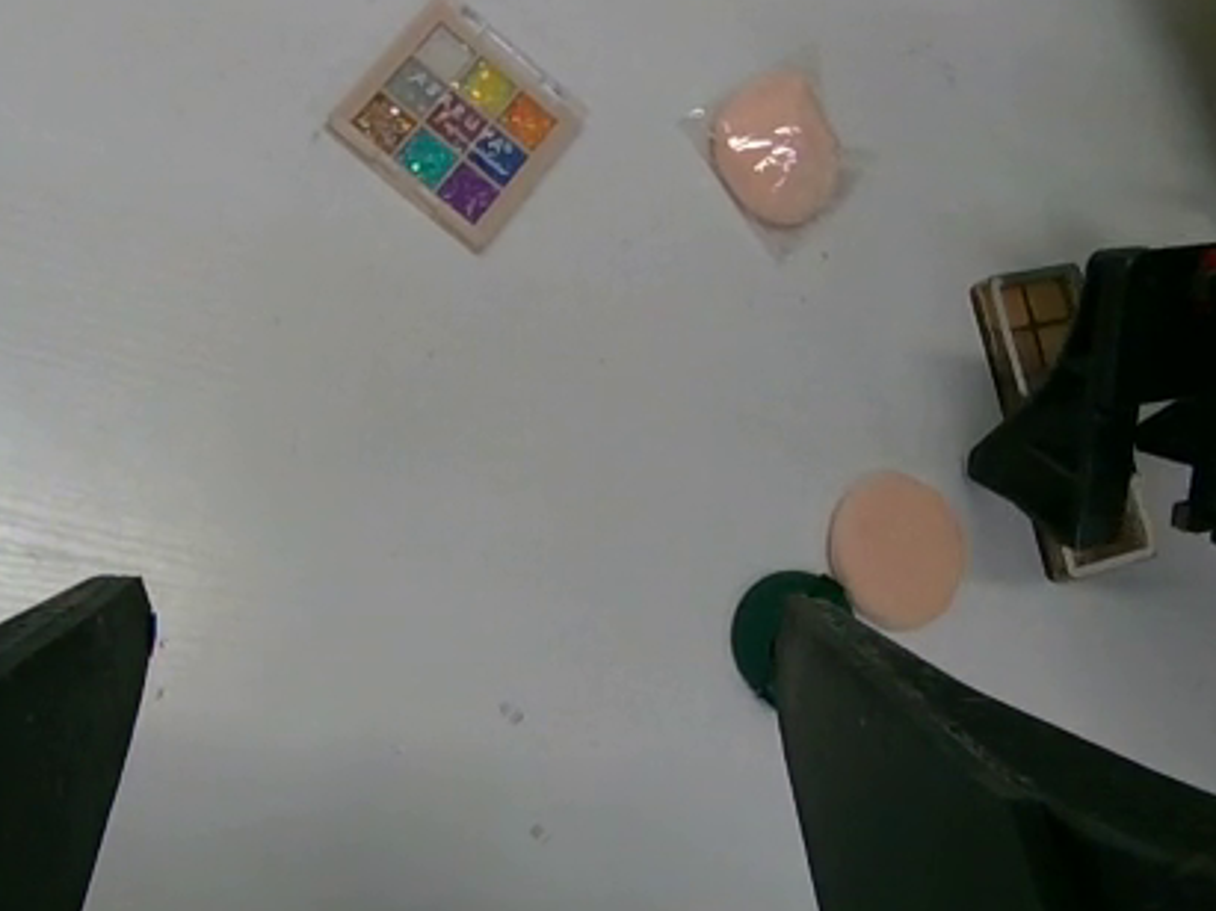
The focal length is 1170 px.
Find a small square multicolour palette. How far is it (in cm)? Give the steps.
Location: (457, 116)
Opposite edges: (385, 56), (534, 186)
Size in the image = sqrt((534 - 385)**2 + (186 - 56)**2) = 198 px
Physical size ~ 7.1 cm
Depth = focal length * physical size / size in the image = 1170 * 7.1 / 198 = 42.0 cm
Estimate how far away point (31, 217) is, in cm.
37.1
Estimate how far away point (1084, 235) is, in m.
0.511
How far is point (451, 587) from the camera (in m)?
0.396
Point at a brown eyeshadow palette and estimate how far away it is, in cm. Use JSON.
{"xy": [1028, 309], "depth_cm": 48.4}
